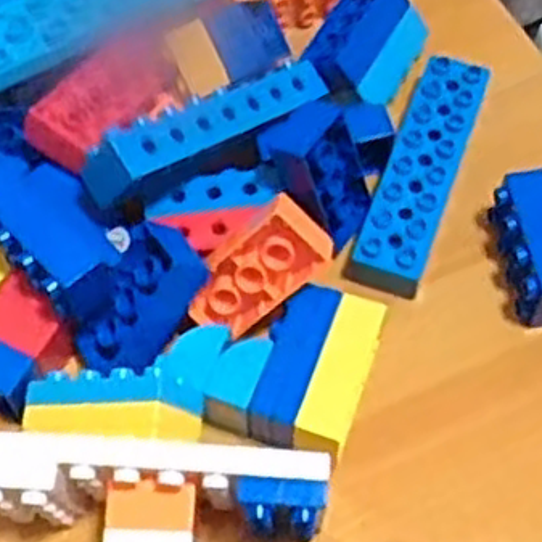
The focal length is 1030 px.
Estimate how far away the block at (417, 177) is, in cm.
48.6
